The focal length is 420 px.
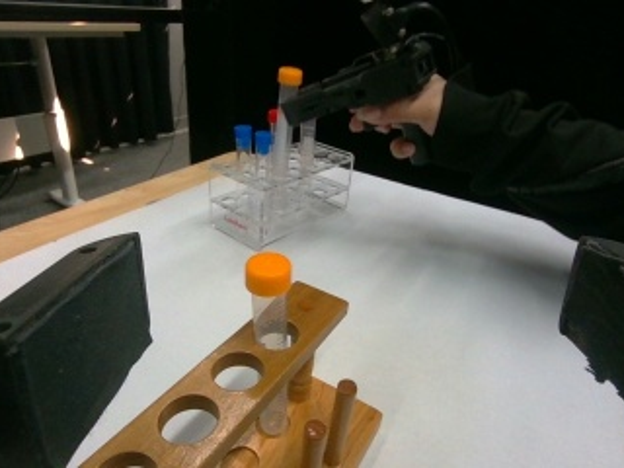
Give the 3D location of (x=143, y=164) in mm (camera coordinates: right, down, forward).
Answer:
(-905, -372, 2275)

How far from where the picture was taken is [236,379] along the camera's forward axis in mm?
291

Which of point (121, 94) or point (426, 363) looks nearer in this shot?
point (426, 363)

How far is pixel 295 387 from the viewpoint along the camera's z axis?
253 mm

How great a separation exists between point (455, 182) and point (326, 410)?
82.5 cm

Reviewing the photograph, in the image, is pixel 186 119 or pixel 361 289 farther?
pixel 186 119

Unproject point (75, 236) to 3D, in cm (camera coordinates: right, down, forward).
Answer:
(-24.3, 0.3, 43.3)

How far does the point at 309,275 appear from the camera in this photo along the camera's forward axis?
40.7 centimetres

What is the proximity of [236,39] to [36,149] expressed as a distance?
35.93 inches

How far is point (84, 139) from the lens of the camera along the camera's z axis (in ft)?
7.302

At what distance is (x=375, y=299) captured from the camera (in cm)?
38.3

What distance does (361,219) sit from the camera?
52.2 cm

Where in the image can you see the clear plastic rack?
(279,192)

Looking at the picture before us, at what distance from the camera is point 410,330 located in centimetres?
35.0

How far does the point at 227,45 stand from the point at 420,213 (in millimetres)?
1125

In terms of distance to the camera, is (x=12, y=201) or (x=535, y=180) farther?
(x=12, y=201)

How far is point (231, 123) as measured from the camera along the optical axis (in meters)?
1.556

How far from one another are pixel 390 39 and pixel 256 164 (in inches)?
6.91
